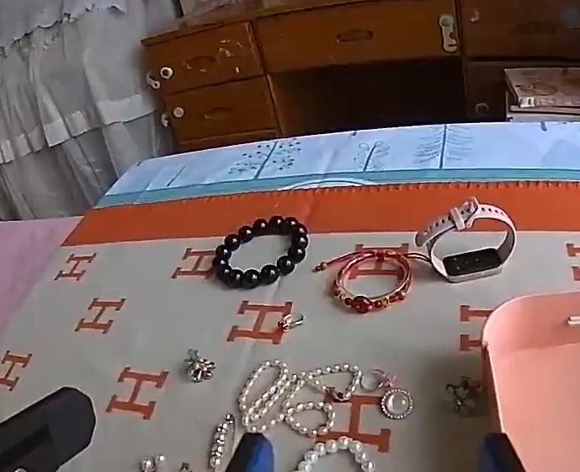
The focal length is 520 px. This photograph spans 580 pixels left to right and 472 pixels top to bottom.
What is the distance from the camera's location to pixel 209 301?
431 mm

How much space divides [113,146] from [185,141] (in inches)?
8.63

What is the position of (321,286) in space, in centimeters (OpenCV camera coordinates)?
(2.5, 4.0, 40.5)

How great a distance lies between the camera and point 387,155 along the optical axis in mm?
554

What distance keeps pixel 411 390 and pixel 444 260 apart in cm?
11.8

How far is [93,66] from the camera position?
1.360 metres

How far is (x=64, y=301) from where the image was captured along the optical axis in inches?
19.83

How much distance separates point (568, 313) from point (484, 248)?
0.122 metres

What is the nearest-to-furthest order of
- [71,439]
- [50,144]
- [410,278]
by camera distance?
1. [71,439]
2. [410,278]
3. [50,144]

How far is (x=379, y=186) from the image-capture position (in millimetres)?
502

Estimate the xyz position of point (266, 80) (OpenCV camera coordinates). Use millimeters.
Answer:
(-70, -407, 1310)

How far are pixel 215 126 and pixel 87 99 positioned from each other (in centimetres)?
39.9

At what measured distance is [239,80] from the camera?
4.367 ft

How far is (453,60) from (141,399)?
1140 millimetres

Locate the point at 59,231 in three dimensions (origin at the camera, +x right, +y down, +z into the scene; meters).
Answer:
(-0.454, -0.022, 0.941)

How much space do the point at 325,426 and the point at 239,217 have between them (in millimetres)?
277

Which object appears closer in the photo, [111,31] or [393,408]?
[393,408]

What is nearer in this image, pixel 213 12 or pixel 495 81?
pixel 495 81

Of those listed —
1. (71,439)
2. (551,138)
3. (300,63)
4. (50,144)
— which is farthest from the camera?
(50,144)

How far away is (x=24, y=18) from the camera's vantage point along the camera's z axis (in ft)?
4.705

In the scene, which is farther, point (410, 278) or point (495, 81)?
point (495, 81)

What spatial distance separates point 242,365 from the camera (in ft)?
1.183

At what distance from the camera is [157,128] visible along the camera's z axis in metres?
1.553
